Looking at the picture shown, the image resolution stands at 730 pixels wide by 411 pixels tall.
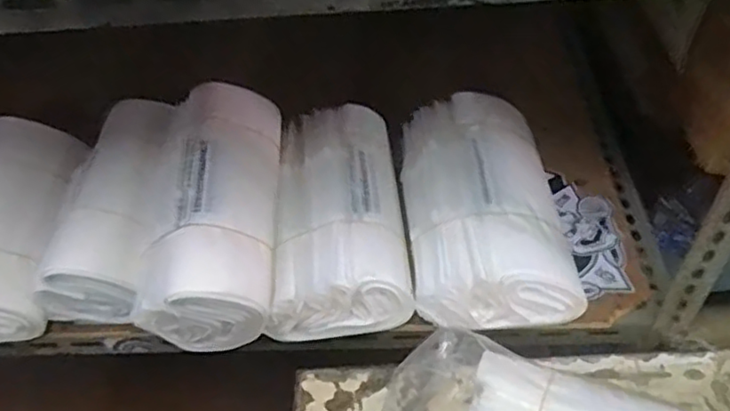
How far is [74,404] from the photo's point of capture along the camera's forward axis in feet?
3.27

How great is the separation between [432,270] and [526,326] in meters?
0.12

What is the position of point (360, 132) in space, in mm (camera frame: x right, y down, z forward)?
(-5, -82, 722)

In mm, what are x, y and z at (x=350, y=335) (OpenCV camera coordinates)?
(-15, 131, 647)

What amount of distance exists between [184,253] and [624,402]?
39.8cm

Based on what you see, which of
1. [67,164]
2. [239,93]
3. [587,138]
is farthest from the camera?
[587,138]

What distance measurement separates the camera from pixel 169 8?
0.41 meters

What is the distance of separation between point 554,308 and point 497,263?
0.09 meters

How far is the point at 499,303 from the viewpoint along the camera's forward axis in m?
0.60

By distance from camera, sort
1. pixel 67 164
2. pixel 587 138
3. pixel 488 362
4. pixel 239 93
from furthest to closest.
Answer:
pixel 587 138 → pixel 67 164 → pixel 239 93 → pixel 488 362

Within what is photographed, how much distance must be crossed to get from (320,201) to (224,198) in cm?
9.7

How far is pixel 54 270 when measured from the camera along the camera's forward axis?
0.60 metres

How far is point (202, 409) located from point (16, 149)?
0.47 metres

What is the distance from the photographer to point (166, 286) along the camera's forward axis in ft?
1.95

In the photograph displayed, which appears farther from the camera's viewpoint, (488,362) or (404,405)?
(404,405)

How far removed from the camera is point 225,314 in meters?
0.58

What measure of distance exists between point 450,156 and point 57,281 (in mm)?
405

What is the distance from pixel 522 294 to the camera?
1.923 feet

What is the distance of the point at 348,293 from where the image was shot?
59.5 centimetres

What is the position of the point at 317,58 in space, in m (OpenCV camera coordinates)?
(-0.067, -0.206, 0.900)

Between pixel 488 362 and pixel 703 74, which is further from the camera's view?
pixel 703 74

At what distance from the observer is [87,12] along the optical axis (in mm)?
412

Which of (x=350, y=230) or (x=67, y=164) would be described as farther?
(x=67, y=164)
